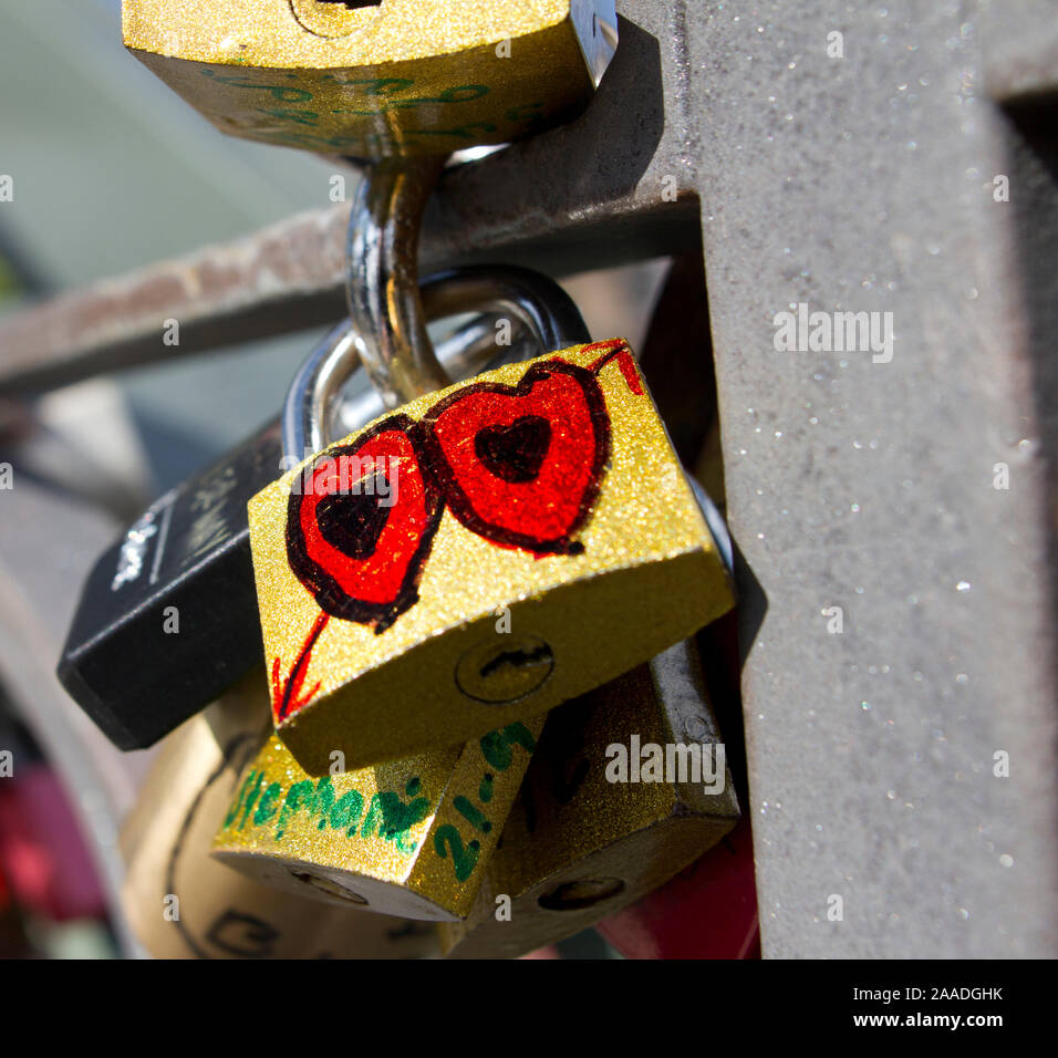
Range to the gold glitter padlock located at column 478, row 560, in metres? 0.13 m.
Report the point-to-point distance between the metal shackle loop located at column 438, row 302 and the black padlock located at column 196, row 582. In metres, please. 0.04 m.
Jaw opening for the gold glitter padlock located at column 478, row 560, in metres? 0.04 m.
